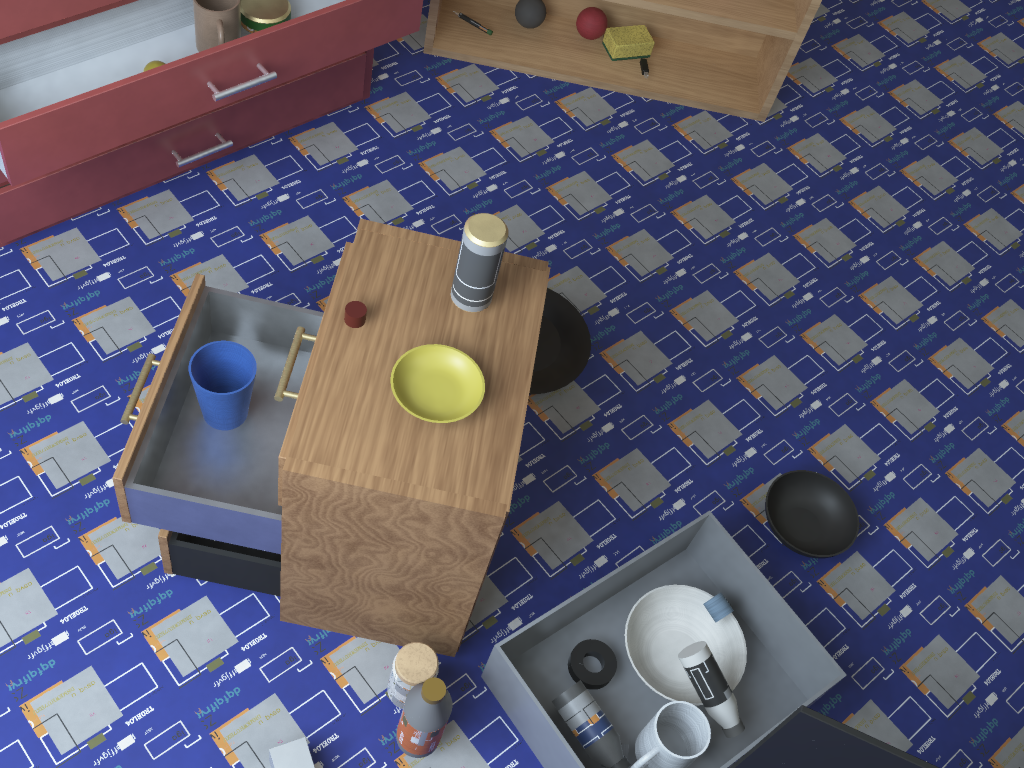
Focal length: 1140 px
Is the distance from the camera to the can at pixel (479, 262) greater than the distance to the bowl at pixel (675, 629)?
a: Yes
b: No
b

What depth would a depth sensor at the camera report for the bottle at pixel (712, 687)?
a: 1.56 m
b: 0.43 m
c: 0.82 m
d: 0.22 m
a

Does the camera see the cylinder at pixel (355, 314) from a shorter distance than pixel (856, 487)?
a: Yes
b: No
a

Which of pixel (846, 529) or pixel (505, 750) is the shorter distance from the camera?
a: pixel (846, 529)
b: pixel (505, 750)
b

